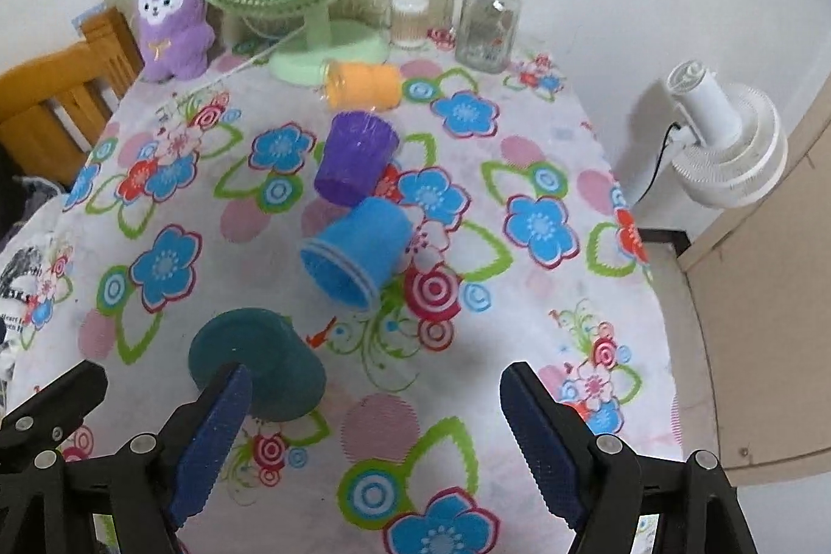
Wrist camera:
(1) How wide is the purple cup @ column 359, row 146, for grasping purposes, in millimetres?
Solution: Around 58 millimeters.
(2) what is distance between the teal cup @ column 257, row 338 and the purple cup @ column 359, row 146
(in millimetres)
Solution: Around 198 millimeters.
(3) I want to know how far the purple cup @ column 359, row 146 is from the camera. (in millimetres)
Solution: Around 318 millimeters.
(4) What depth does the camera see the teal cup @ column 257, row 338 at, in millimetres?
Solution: Around 191 millimeters.
